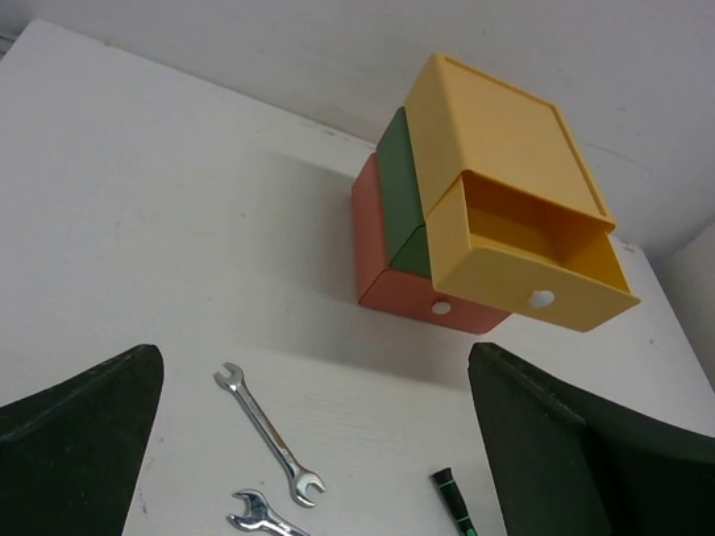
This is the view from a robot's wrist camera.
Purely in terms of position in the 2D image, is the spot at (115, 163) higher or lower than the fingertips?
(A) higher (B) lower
A
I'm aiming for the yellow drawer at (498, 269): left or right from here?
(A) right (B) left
A
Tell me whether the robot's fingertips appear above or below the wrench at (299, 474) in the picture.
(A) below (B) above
B
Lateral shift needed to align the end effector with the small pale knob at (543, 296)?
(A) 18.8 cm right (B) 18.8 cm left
A
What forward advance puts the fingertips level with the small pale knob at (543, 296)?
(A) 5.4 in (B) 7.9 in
B
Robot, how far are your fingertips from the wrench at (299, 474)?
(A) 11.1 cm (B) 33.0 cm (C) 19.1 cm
B
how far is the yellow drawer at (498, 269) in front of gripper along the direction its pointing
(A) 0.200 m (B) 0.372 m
A
